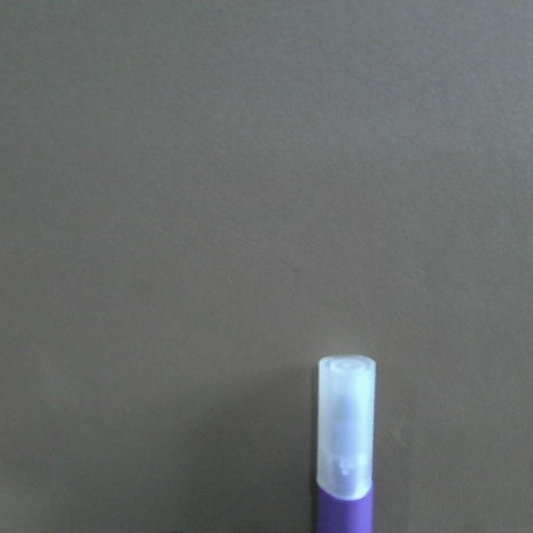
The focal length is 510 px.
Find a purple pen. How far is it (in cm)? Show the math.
Pixel: (347, 376)
Edge pixels: (318, 443), (372, 444)
Span in pixels = sqrt((372 - 318)**2 + (444 - 443)**2) = 54 px
Real span ~ 1.5 cm
Distance = focal length * real span / span in pixels = 510 * 1.5 / 54 = 14.2 cm
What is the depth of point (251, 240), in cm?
14.2
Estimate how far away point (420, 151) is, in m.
0.141
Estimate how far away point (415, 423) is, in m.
0.151
